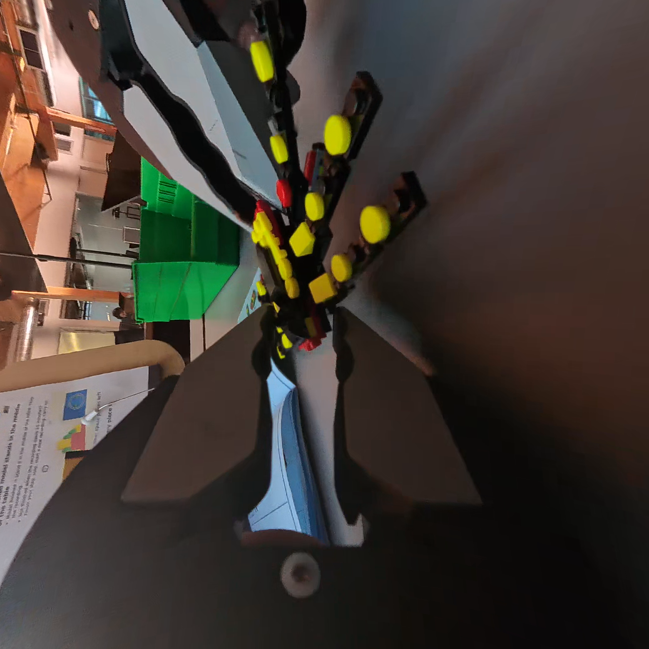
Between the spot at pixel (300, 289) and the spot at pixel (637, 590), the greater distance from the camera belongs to the spot at pixel (300, 289).
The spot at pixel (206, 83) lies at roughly 4.9 inches from the camera.
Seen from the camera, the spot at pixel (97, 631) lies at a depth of 1.6 inches.
